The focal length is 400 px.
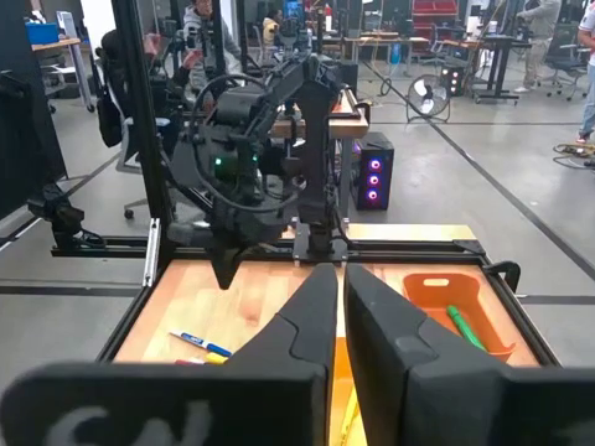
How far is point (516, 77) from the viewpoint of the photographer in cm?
543.4

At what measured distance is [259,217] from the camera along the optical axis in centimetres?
54.2

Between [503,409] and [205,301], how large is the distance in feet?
2.59

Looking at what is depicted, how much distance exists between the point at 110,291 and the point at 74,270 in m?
0.35

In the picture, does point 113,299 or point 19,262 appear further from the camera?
point 19,262

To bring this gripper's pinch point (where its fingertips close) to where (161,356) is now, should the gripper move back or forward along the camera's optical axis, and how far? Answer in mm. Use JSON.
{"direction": "forward", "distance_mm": 554}

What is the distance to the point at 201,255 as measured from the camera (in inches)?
36.07

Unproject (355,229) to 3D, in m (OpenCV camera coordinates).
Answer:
(0.146, 0.017, 1.020)

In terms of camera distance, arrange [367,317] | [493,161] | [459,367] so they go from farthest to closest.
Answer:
[493,161] → [367,317] → [459,367]

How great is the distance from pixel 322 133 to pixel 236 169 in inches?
9.78

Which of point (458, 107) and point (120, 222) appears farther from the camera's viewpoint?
point (458, 107)

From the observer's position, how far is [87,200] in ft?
9.96

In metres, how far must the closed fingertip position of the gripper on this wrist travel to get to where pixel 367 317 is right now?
0.03

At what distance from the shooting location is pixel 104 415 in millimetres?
35

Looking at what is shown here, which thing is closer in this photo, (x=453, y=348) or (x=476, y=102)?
(x=453, y=348)

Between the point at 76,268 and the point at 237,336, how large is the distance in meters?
2.00

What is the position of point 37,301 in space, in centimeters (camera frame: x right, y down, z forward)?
(-132.9, 40.3, 206.1)

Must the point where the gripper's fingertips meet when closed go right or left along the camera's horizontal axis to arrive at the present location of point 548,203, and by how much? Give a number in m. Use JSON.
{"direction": "right", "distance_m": 1.808}

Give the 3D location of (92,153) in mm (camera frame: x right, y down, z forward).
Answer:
(-1983, -678, 3902)

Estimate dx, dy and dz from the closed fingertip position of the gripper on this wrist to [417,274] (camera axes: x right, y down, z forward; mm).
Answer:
(205, 75, 621)

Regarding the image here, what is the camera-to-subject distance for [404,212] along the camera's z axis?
2760 mm

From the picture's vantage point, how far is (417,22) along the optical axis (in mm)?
4995

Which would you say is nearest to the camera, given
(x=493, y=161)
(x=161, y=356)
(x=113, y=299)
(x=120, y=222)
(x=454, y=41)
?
(x=161, y=356)

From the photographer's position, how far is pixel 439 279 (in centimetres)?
73.1

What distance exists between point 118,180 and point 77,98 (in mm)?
3151

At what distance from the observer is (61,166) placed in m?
3.35

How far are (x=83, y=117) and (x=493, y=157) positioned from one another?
477.3cm
